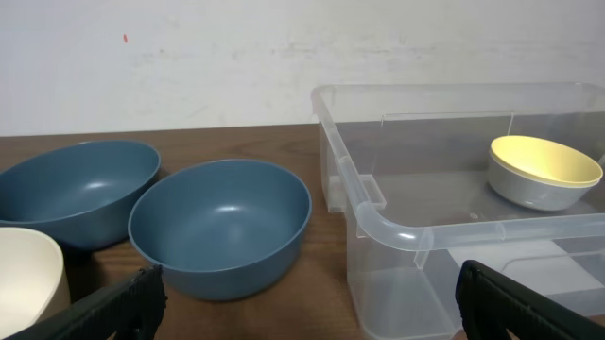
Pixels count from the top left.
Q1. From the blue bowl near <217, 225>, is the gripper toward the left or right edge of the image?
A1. right

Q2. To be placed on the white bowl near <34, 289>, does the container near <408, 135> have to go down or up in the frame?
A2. down

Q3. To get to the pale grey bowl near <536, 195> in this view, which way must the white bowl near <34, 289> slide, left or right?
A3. right

